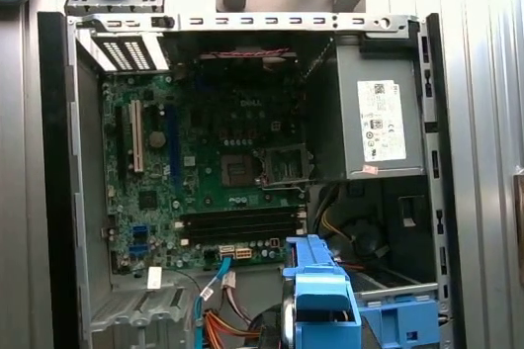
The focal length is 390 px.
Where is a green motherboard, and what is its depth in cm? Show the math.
Pixel: (208, 165)
Endpoints: (105, 170), (309, 160)
Apparent size = √((309 - 105)² + (170 - 160)²) = 204 px
Actual size ≈ 24.7 cm
Distance from the camera = focal length × actual size / apparent size = 390 × 24.7 / 204 = 47.2 cm
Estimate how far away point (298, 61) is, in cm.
43.8
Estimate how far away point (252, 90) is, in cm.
49.9
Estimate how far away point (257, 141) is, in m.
0.497
